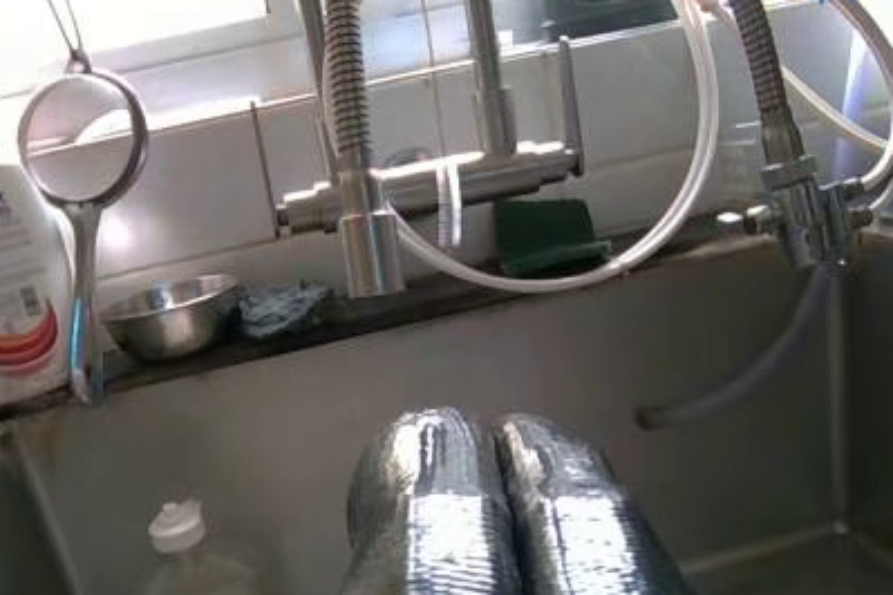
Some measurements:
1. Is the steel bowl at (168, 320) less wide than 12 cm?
Yep
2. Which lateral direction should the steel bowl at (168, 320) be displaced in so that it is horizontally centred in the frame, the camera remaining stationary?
Right
